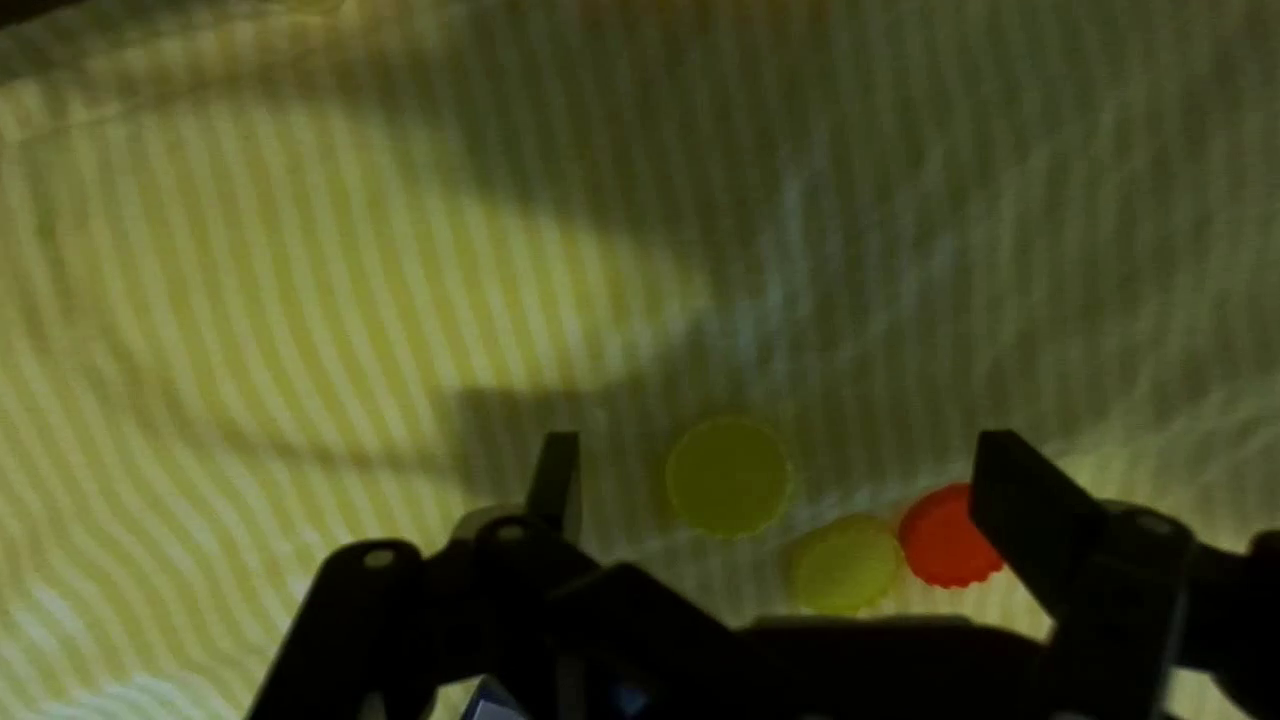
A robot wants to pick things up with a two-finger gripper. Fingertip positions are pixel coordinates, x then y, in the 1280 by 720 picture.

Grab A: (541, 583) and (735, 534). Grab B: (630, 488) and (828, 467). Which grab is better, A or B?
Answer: B

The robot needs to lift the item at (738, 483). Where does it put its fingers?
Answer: [[627, 502], [829, 442]]

